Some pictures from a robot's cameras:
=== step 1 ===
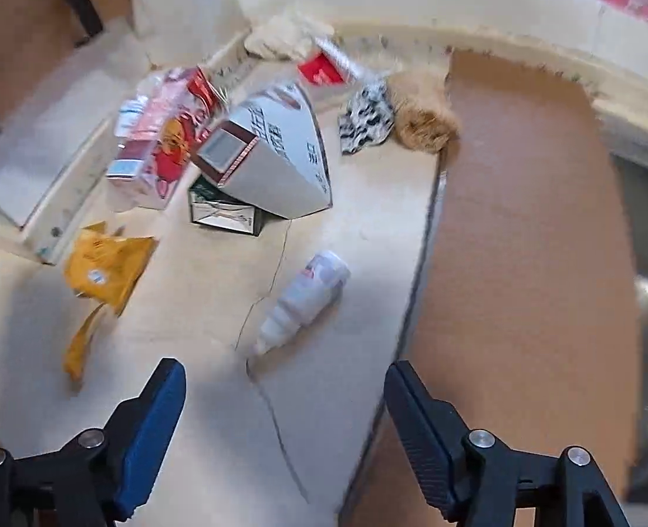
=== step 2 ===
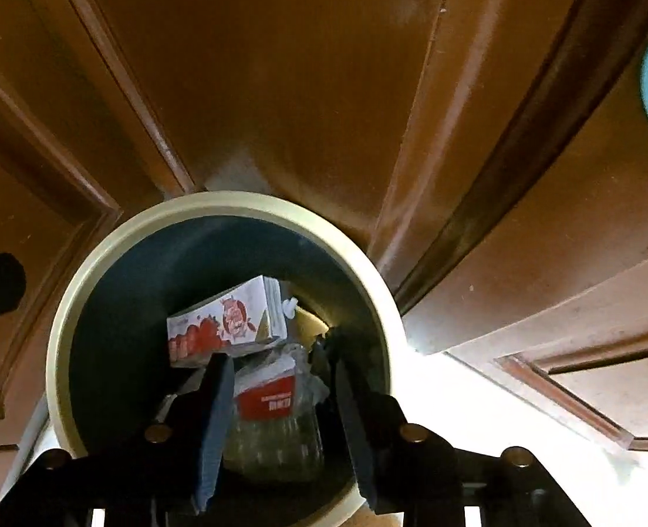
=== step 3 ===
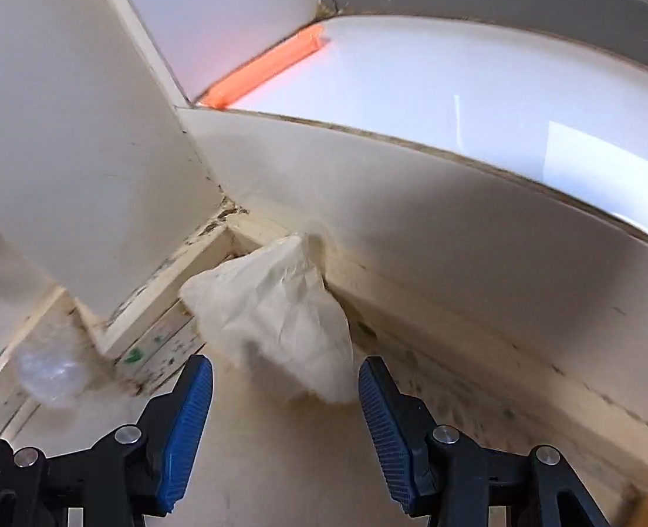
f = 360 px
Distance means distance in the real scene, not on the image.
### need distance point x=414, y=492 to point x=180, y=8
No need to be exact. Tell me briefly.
Roughly 10 inches.

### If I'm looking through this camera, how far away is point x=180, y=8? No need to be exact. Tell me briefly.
7 inches from the camera.

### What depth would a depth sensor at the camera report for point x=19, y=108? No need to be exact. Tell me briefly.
Roughly 5 inches.

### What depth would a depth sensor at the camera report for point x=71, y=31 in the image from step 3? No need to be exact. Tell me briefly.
Looks like 5 inches.

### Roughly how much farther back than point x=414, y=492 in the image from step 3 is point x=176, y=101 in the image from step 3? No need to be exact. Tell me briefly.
About 6 inches further away.

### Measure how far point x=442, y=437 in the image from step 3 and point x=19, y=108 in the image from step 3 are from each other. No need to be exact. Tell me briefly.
About 9 inches.

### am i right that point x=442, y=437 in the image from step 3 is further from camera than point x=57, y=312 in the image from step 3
no

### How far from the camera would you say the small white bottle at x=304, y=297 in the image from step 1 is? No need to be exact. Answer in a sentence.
That's 10 inches.

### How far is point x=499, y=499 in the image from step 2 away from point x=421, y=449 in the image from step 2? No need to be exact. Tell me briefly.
Around 1 inch, point to point.

